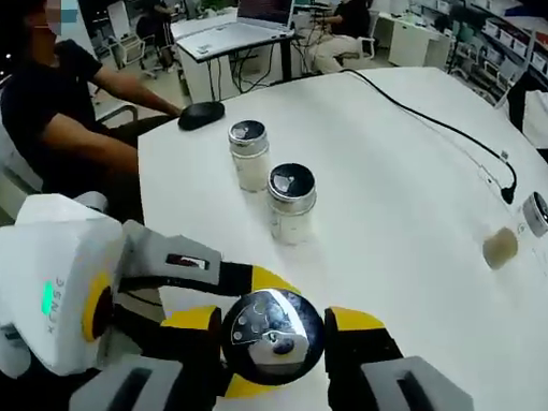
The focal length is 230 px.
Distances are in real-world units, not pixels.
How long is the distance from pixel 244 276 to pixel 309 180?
109mm

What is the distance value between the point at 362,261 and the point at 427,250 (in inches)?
3.76

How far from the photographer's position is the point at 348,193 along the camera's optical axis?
30.6 centimetres

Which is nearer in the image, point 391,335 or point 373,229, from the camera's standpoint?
point 391,335

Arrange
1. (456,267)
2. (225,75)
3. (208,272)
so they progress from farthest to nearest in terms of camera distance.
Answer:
(225,75), (456,267), (208,272)

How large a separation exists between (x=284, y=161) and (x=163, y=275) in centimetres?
27.5

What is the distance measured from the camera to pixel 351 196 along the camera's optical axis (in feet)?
0.99

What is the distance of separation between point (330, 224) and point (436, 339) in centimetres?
20.2

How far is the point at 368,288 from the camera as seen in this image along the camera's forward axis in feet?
0.74

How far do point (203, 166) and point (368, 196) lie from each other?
0.26 metres

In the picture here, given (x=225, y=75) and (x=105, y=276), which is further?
(x=225, y=75)

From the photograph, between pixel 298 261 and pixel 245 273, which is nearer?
pixel 245 273

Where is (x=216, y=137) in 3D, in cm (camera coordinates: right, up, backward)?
(-11.1, 13.1, -41.3)

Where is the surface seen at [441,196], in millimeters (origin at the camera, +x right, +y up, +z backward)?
(267, 14, -289)

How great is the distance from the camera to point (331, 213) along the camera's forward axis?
0.29 m

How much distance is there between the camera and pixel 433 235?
0.25m

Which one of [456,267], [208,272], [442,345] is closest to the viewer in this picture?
[208,272]

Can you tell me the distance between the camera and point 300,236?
25.4 cm

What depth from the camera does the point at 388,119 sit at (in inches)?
16.56

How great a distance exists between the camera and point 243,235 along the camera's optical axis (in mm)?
279

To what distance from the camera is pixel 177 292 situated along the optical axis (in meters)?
0.24

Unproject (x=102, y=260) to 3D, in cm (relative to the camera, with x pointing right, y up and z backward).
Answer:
(-6.5, -2.1, -6.6)

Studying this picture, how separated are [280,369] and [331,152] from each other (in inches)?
13.08
